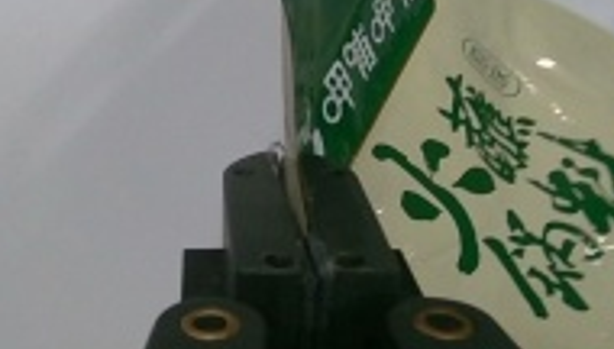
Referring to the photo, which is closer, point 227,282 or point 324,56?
point 227,282

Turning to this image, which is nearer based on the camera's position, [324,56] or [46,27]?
[324,56]

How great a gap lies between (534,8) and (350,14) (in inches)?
4.26

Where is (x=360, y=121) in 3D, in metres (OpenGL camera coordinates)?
(0.010, 0.011, -0.147)

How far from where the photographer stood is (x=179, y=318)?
7.4 centimetres

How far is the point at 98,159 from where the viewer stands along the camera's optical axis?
18.5 cm

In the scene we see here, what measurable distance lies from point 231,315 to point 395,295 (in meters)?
0.019

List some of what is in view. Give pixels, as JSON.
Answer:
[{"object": "cream-and-green pouch", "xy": [563, 208]}]

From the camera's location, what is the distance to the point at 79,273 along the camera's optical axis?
16.9 centimetres

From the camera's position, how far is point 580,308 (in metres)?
0.161

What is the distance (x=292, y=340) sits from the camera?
0.082m

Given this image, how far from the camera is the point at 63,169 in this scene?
7.19 inches

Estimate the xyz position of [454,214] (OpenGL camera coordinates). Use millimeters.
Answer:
(33, -9, -166)

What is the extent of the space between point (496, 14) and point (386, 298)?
0.497 ft

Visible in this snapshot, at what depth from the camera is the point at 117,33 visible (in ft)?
0.673

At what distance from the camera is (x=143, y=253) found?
0.173 metres

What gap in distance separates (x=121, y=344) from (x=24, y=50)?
96mm
